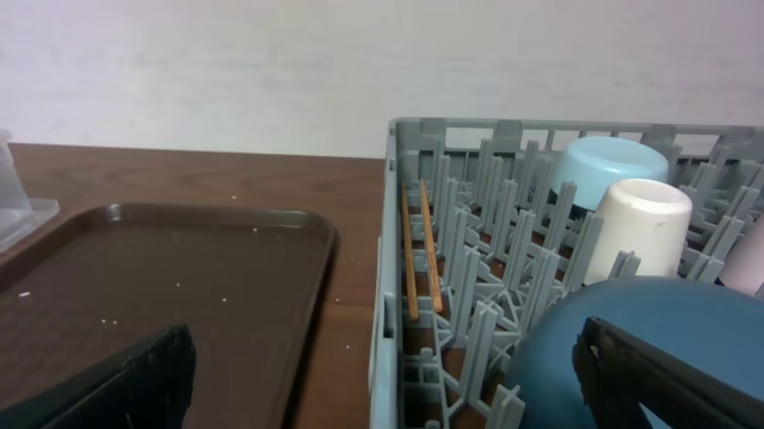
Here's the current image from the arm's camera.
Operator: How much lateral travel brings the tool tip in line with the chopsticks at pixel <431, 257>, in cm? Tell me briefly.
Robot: Close to 4.8 centimetres right.
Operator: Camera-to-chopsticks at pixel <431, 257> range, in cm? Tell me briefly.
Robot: Looks like 36.7 centimetres.
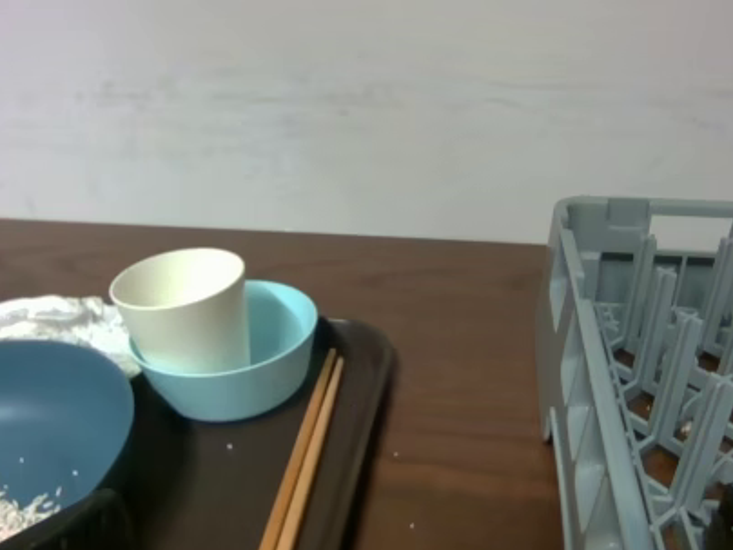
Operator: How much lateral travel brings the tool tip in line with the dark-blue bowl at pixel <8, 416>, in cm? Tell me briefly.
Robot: Close to 24.2 centimetres left.
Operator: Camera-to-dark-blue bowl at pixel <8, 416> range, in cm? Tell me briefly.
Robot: Looks like 35.0 centimetres.
